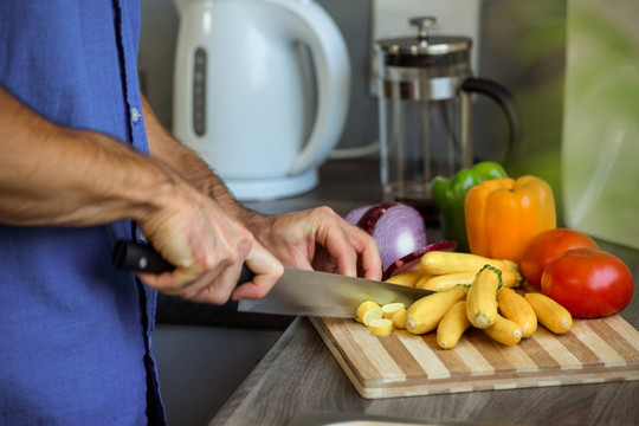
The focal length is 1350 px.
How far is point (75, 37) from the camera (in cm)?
106.2
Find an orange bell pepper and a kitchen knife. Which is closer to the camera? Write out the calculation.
Orange bell pepper: at (508, 215), depth: about 129.9 cm
Kitchen knife: at (289, 288), depth: about 115.1 cm
Depths: 115.1 < 129.9
Answer: kitchen knife
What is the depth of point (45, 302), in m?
1.063
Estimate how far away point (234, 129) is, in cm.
161.0
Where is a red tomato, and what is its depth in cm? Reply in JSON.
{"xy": [588, 283], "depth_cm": 115.6}
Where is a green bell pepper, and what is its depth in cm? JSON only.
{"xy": [457, 198], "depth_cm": 139.8}
